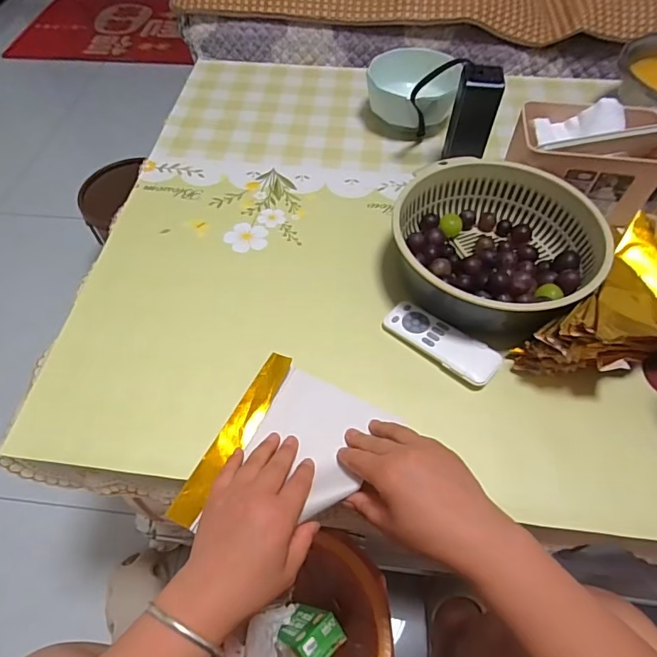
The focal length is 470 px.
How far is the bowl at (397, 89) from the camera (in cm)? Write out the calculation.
Endpoints: (366, 81), (460, 81)
Actual span ≈ 13.8 cm
Span in pixels = 460 - 366 = 94 px
Distance = focal length · actual span / span in pixels = 470 · 13.8 / 94 = 69.0 cm
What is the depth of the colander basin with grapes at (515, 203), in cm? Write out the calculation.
Endpoints: (394, 244), (614, 244)
Actual span ≈ 24.9 cm
Span in pixels = 614 - 394 = 220 px
Distance = focal length · actual span / span in pixels = 470 · 24.9 / 220 = 53.2 cm
